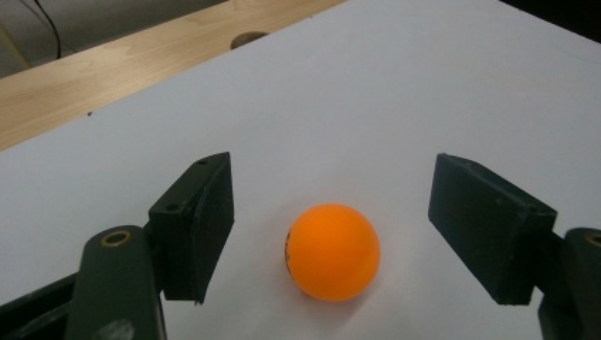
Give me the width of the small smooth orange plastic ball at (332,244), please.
3.8 centimeters
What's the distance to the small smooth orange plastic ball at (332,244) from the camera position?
11.7 centimeters
